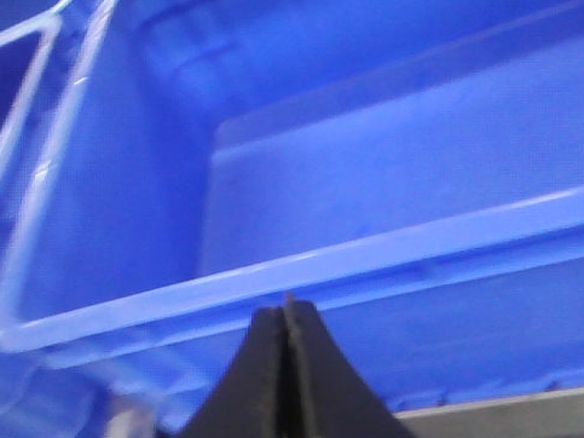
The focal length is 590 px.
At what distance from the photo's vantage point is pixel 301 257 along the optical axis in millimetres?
237

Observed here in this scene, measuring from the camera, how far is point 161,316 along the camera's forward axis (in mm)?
253

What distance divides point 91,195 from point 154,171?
85 mm

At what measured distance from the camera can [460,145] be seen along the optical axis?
1.479 feet

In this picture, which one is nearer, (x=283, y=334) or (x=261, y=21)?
(x=283, y=334)

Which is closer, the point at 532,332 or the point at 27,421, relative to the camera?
the point at 532,332

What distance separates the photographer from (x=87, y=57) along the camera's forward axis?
0.42m

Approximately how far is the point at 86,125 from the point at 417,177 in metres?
0.24

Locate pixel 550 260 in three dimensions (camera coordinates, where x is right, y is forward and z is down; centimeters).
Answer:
(9.7, 23.0, 1.5)

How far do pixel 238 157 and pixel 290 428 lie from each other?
454mm

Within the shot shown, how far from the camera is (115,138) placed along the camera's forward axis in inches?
16.32

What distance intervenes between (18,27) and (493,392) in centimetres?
47.7

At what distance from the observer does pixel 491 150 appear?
437 mm

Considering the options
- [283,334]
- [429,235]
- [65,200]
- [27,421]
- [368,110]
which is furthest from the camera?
[368,110]

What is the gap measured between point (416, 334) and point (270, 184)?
0.811 feet

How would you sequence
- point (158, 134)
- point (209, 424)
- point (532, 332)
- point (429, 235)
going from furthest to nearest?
1. point (158, 134)
2. point (532, 332)
3. point (429, 235)
4. point (209, 424)

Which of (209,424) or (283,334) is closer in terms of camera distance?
(209,424)

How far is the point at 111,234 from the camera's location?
0.38 metres

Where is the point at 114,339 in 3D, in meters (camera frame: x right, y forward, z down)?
(-0.083, 0.280, 0.056)

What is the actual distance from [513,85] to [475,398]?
0.25 m

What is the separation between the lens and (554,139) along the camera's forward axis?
0.42 meters

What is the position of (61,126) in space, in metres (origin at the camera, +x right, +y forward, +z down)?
(-0.148, 0.376, -0.059)

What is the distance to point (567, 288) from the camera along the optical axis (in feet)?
0.82
